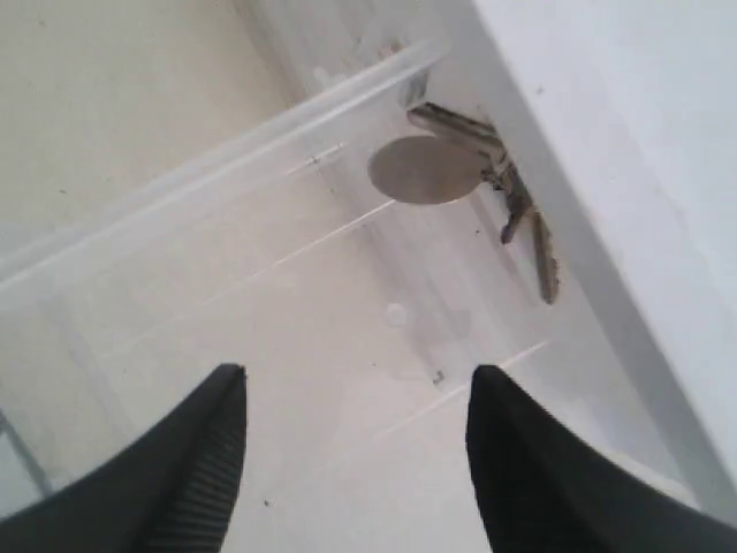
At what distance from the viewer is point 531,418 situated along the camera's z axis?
0.316 ft

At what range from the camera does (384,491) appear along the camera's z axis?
34.3cm

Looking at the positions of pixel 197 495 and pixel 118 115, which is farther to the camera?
pixel 118 115

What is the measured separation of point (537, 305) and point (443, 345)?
0.07 meters

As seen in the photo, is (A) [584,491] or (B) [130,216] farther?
(B) [130,216]

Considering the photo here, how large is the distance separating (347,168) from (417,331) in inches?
4.34

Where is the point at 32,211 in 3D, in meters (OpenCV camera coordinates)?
(-0.184, -0.023, 0.316)

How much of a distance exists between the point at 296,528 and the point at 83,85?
0.28 metres

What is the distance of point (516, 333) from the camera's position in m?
0.37

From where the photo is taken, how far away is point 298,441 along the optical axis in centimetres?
33.5

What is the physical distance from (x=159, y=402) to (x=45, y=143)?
0.16m

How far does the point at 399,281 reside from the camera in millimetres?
354

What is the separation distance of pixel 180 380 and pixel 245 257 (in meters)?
0.08

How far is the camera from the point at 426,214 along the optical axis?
361 mm

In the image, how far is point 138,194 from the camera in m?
0.33

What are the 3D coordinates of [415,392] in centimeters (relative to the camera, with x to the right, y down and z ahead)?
(3.0, 8.6, 35.1)

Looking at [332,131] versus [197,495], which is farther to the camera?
[332,131]

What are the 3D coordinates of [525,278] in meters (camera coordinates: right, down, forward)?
(0.104, 0.016, 0.373)

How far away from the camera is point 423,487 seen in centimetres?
34.7

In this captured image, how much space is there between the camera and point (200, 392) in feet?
0.33
